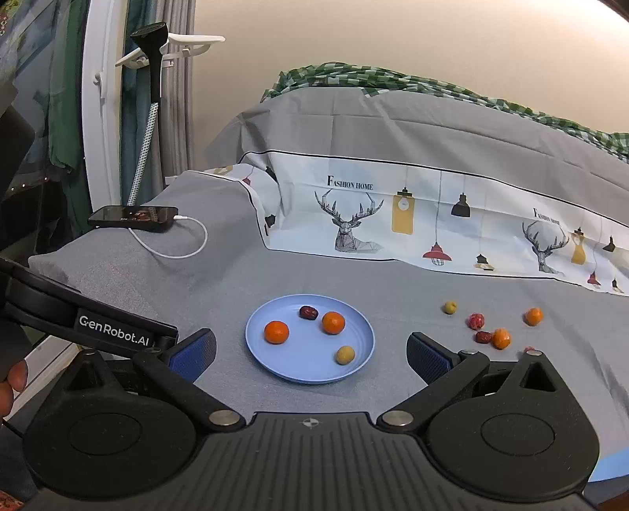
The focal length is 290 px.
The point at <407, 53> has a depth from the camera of 762mm.
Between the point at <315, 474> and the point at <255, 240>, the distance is 677mm.
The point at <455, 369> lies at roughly 76mm from the camera.
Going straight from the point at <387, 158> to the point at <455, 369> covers 779mm.
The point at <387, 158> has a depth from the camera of 764mm.
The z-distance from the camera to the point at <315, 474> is 42mm.
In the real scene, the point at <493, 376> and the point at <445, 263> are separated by 705mm, point to point.
